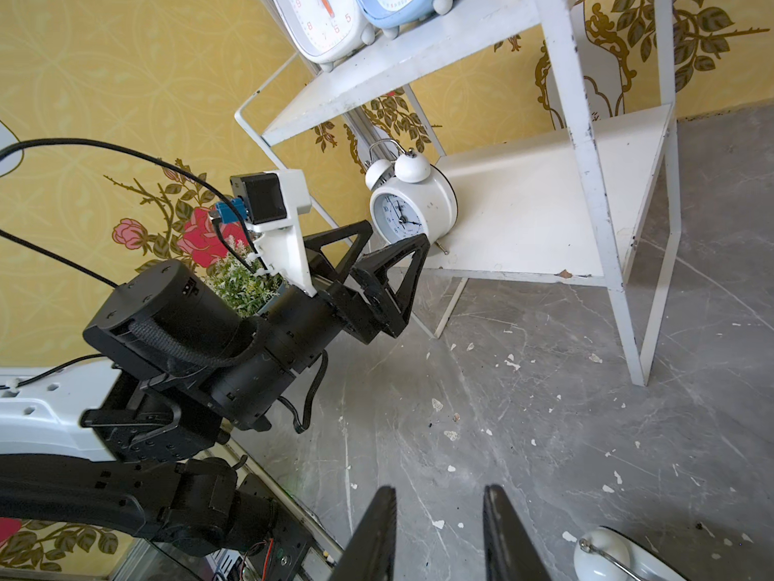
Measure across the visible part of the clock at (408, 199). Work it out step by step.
Real span ≈ 8.9 cm
Edge pixels: (370, 208), (453, 190)
Apparent span = sqrt((453 - 370)^2 + (208 - 190)^2) = 85 px
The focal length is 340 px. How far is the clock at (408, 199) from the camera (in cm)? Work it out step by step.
Depth = focal length * real span / apparent span = 340 * 8.9 / 85 = 35.6 cm
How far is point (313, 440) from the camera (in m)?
0.533
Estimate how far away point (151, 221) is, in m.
0.622
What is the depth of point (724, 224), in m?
0.406
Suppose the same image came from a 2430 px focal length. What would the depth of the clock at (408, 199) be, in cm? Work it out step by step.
Depth = focal length * real span / apparent span = 2430 * 8.9 / 85 = 254.4 cm
